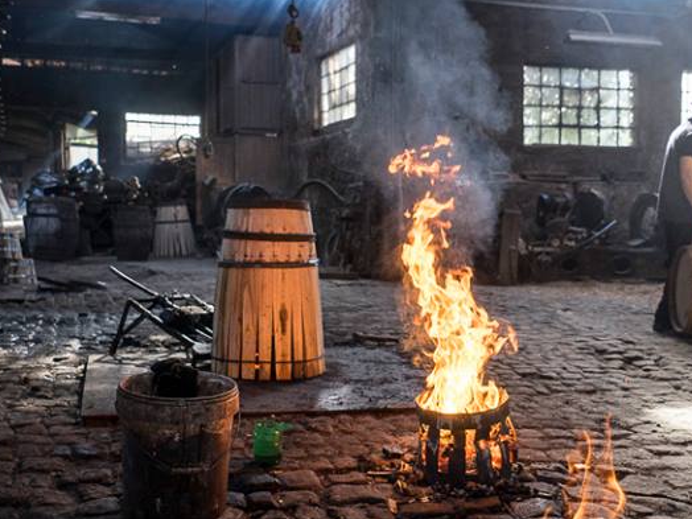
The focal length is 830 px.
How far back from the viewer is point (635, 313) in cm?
953

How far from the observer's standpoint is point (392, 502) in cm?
333

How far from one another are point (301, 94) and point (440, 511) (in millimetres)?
17074

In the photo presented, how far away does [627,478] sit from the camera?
12.0 feet

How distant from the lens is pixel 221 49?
22.7 m

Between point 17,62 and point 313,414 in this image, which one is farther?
point 17,62

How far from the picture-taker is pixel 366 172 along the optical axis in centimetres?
1553

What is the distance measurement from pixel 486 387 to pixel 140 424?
1538mm

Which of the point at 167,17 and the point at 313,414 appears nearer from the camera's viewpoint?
the point at 313,414

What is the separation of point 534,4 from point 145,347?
40.1ft

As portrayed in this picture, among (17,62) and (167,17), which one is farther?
(17,62)

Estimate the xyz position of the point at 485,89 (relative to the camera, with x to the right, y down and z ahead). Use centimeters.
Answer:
(265, -323, 1586)

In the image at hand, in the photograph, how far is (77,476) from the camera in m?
3.62

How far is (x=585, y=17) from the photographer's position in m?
16.7

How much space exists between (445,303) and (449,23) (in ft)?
40.4

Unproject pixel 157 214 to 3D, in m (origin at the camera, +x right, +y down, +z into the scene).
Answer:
(-4.44, -1.05, 19.86)

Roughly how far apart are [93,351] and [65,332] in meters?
1.24

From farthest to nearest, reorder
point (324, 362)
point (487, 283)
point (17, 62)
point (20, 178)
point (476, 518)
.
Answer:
point (20, 178)
point (17, 62)
point (487, 283)
point (324, 362)
point (476, 518)

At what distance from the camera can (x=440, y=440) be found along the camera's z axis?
342 centimetres

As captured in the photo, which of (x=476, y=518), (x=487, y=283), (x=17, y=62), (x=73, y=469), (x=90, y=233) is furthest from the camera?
(x=17, y=62)

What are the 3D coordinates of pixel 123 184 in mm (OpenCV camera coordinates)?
(-5384, -1811, 20433)

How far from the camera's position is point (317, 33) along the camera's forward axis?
61.0 ft

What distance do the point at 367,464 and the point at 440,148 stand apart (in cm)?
1194
